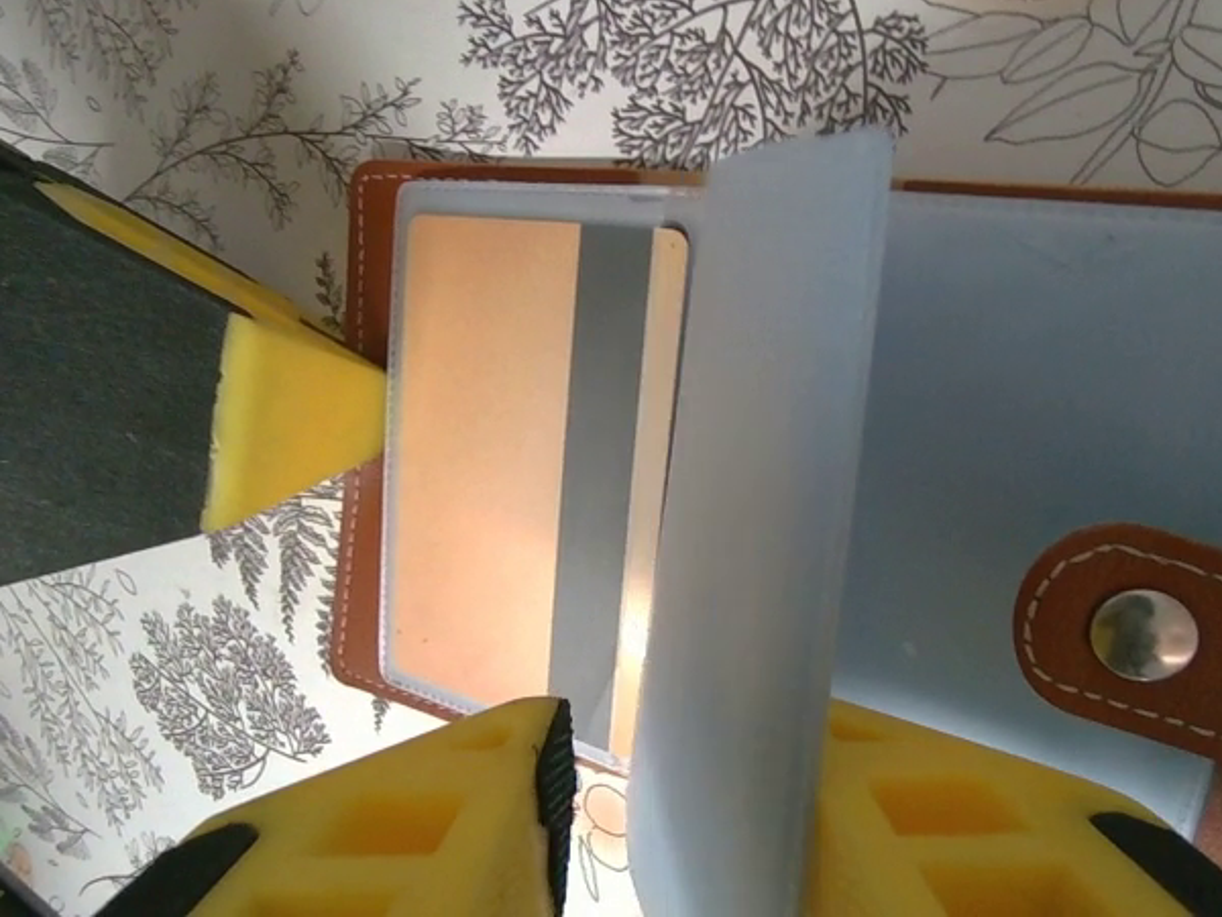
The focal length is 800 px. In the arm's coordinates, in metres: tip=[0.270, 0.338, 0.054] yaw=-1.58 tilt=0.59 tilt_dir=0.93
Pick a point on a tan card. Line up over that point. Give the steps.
Tan card: pixel (479, 451)
Spot straight below the gripper: (768, 635)
Gap right in the image ≈ -0.050 m
Gap up in the image ≈ 0.028 m
Image right, in the arm's axes = (cos(yaw), sin(yaw)) = (cos(-1.58), sin(-1.58)) = (-0.009, -1.000)
Image up, in the arm's axes = (-sin(yaw), cos(yaw)) = (1.000, -0.009)
Move = gap right × image right + gap up × image up = -0.050 × (-0.009, -1.000) + 0.028 × (1.000, -0.009) = (0.028, 0.050) m
Target = tip + move = (0.270, 0.338) + (0.028, 0.050) = (0.298, 0.388) m
Length of the move = √(0.028² + 0.050²) = 0.057 m
Lined up before moving (within 0.02 m)? 0.057 ≥ 0.02, so no
